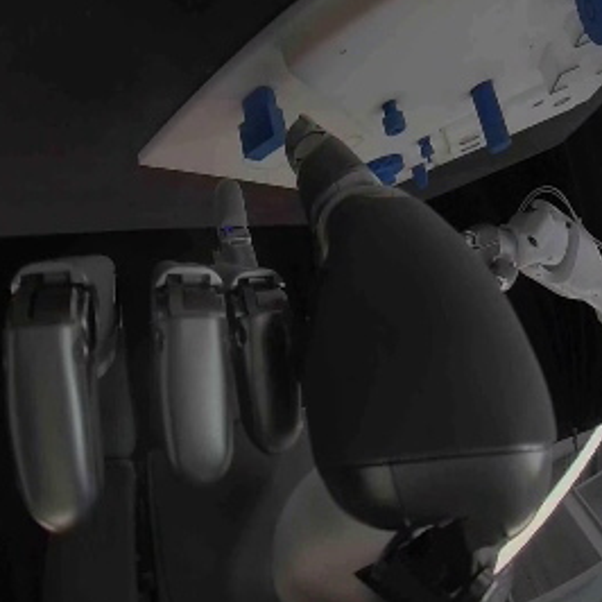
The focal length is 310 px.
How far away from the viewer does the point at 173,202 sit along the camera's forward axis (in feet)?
0.856

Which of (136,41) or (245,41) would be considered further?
(245,41)

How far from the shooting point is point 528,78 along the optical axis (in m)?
0.186

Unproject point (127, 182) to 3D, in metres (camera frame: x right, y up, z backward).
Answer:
(-0.127, 0.066, -0.193)

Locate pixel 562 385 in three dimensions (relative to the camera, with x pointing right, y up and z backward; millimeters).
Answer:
(1316, -407, -1207)

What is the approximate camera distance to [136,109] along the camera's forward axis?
12.7 centimetres

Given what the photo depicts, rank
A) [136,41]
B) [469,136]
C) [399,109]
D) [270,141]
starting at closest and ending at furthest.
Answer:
[136,41] → [270,141] → [399,109] → [469,136]

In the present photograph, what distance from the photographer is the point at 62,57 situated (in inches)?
3.08

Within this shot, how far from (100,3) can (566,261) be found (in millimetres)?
638

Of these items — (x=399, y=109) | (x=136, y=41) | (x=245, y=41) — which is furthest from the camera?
(x=399, y=109)

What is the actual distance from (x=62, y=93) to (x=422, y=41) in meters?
0.163

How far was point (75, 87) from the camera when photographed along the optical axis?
0.095 metres

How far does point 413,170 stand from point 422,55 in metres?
0.281

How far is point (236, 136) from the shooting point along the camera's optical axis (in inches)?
6.87

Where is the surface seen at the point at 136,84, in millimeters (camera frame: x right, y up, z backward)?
(-76, 76, -110)

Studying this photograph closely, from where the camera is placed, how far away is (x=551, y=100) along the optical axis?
22.3 cm

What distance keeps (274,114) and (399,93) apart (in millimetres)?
73

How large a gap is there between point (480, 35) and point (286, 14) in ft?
0.310

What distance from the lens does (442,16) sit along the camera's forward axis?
91mm

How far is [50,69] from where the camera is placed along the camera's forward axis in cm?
8.0

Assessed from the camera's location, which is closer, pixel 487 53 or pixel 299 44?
pixel 299 44

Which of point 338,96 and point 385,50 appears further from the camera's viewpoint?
point 338,96

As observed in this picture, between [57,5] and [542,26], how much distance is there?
0.819 feet
